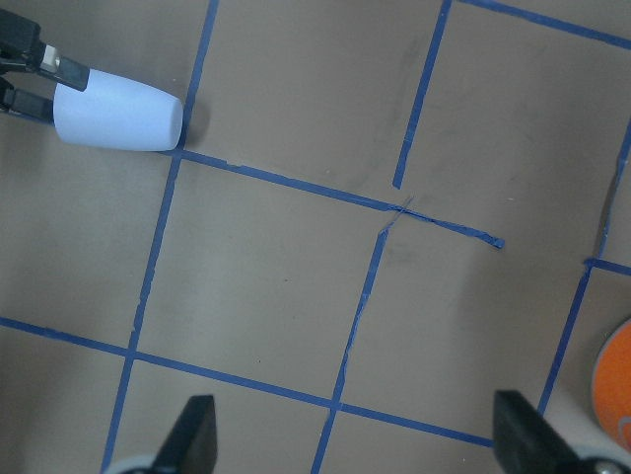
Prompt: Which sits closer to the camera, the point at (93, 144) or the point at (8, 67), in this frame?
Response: The point at (8, 67) is the nearer one.

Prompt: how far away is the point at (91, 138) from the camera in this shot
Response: Maybe 45 centimetres.

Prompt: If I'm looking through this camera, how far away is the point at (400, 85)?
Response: I'd estimate 50 centimetres.

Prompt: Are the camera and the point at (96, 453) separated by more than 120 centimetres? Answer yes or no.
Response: no

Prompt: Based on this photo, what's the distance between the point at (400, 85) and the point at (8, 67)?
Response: approx 37 centimetres

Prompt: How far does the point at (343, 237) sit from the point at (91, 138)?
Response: Around 28 centimetres.

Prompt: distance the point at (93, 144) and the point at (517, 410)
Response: They're about 46 centimetres apart.

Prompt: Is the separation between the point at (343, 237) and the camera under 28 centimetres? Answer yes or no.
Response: no

